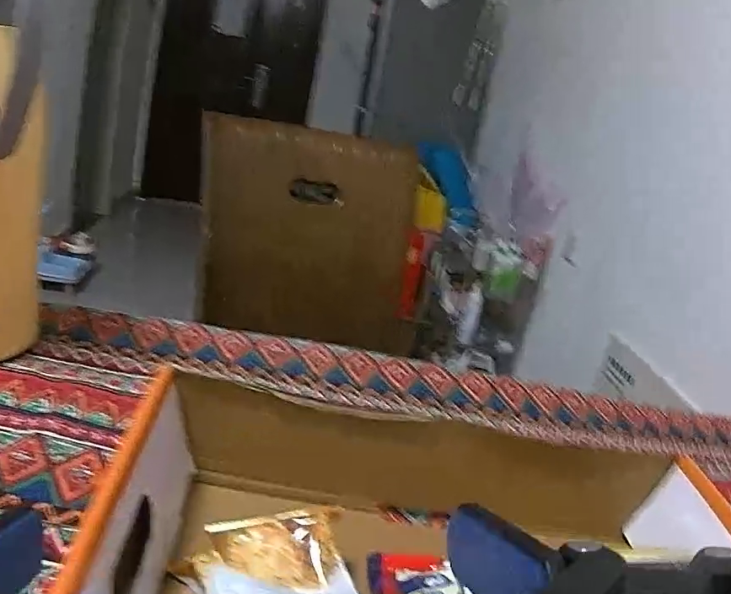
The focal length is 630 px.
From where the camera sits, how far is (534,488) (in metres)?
0.361

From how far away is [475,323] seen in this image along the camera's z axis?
208.5 cm

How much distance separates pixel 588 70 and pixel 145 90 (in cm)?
345.0

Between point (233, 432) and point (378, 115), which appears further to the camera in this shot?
point (378, 115)

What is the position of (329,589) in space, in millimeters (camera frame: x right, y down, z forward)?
(-12, 118, 236)

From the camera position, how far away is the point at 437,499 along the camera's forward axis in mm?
359

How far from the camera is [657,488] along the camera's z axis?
1.215 feet

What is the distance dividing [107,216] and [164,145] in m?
0.923

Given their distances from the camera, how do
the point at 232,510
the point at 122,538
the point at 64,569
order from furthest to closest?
the point at 232,510, the point at 122,538, the point at 64,569

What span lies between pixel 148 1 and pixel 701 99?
147.47 inches

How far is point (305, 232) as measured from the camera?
1065mm

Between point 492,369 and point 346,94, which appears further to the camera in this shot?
point 346,94

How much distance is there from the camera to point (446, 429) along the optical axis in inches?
13.56

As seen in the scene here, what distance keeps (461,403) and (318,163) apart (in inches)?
25.71

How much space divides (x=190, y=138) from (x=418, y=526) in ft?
14.904

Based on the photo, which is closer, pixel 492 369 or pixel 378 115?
pixel 492 369

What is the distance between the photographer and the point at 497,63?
9.112 ft

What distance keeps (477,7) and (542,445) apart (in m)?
2.859

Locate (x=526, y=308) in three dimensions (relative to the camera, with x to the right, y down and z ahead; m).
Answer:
(0.544, 0.031, 2.080)

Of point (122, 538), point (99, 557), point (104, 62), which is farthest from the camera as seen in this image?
point (104, 62)

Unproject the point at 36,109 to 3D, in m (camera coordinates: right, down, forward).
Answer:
(-0.223, -0.137, 0.385)

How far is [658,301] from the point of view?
137.6 cm

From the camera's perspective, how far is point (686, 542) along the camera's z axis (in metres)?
0.324
